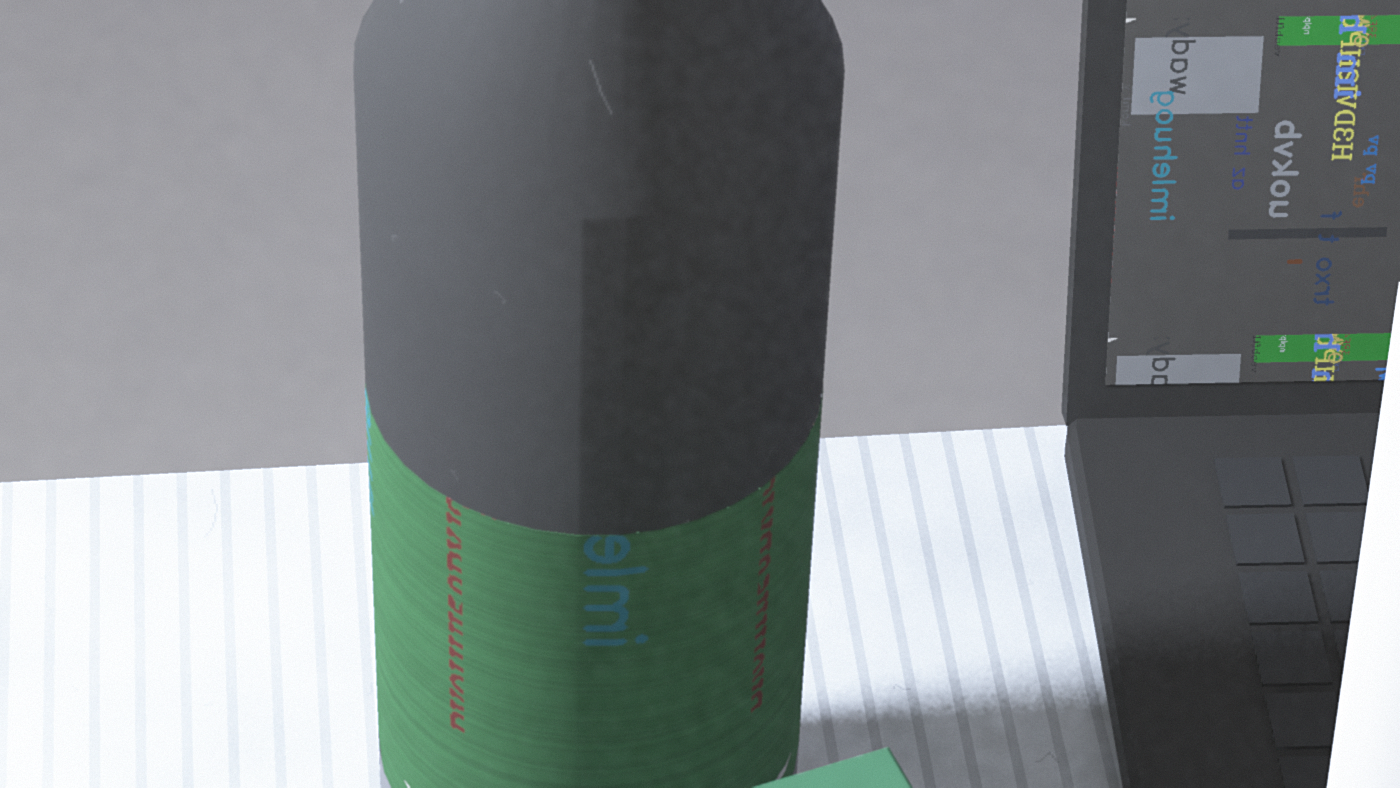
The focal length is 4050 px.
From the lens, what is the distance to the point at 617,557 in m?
0.751

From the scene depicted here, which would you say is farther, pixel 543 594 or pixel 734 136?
pixel 543 594

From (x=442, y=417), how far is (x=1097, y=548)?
0.253 m

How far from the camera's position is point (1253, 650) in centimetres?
92.5

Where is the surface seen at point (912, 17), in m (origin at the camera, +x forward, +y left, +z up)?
(2.295, -0.120, 0.213)

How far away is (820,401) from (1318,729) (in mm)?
190

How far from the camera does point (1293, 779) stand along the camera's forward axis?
0.896 metres

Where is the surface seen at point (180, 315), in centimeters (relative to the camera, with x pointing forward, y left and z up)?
(209.6, 26.9, 4.1)

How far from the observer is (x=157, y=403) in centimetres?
204.8

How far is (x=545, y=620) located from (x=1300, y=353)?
0.279 m

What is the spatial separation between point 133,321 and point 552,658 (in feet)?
4.430

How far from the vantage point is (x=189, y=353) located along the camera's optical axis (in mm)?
2075

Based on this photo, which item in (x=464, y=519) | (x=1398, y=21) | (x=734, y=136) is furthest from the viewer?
(x=1398, y=21)

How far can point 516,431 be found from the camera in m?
0.732

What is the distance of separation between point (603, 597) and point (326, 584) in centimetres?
20.4

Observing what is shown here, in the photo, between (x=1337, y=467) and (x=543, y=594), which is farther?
(x=1337, y=467)

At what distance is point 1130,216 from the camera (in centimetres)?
95.7

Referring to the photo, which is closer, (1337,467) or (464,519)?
(464,519)

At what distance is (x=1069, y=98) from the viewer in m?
2.246

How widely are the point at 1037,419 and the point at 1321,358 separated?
1082 mm

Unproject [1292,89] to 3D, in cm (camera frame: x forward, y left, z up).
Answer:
(94.6, -13.8, 7.1)

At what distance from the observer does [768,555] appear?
77.3 centimetres

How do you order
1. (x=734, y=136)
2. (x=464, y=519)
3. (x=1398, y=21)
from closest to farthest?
(x=734, y=136), (x=464, y=519), (x=1398, y=21)
